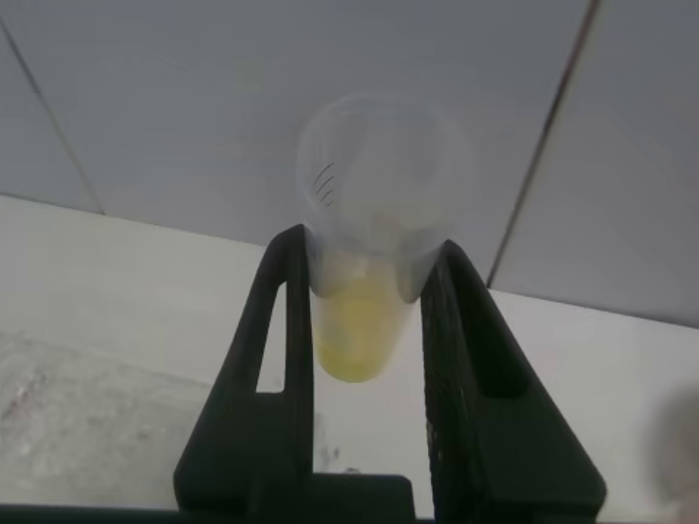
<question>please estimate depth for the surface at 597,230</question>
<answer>35.6 cm</answer>
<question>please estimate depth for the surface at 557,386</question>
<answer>37.0 cm</answer>
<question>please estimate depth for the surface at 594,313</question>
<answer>41.1 cm</answer>
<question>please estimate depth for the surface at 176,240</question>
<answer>45.7 cm</answer>
